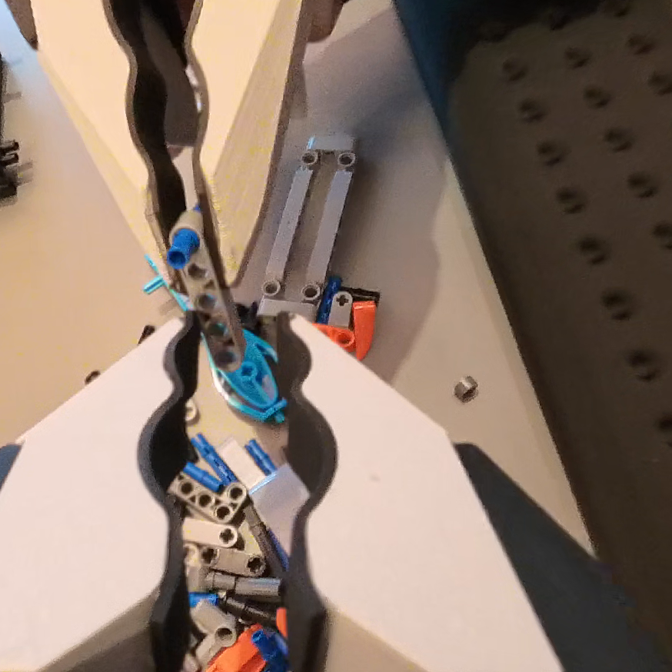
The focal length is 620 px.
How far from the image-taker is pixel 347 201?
10.57 inches

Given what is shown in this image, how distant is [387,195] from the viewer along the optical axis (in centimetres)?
26.9

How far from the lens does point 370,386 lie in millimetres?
109

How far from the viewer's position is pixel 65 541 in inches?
2.82

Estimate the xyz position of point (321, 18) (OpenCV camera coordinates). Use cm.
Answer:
(-0.5, -7.6, 15.8)

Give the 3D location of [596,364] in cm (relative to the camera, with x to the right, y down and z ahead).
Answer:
(8.0, 1.0, 21.0)

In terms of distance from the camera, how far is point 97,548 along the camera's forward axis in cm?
7.1

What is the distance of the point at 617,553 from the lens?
0.629 ft

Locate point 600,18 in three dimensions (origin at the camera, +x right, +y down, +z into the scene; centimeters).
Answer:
(10.1, -12.3, 27.6)

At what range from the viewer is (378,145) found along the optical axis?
28.2 cm

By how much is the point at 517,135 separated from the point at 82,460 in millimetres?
218

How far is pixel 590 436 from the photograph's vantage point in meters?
0.204

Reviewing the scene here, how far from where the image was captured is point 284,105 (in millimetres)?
138
